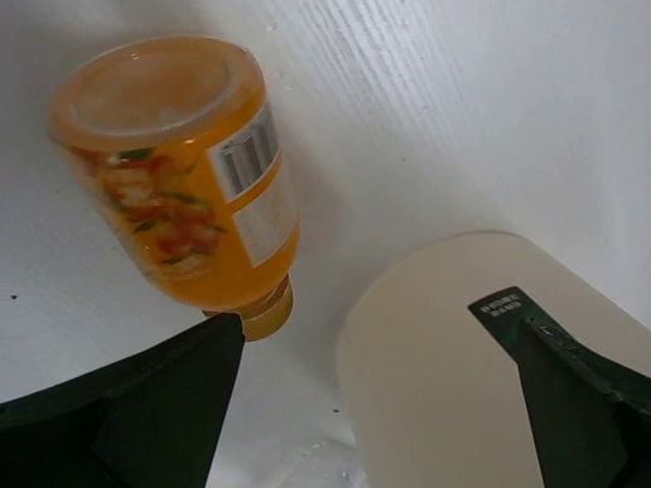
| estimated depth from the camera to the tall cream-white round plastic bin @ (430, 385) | 20.5 cm |
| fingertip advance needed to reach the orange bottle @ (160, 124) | 3.5 cm |
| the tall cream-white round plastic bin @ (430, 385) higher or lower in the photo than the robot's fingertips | lower |
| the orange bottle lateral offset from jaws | left 5.9 cm |
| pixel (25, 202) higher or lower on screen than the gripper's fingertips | higher |
